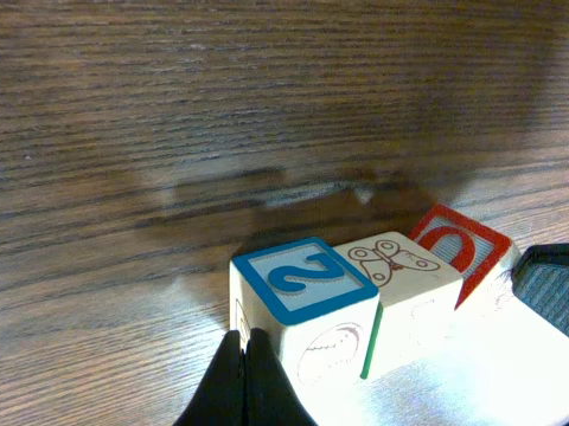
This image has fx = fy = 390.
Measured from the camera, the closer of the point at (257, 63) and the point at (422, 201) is the point at (257, 63).
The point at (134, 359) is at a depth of 11 cm.
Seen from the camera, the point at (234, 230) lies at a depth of 10 cm.
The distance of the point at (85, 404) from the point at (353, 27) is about 13 cm.
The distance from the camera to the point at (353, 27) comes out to 10 cm.
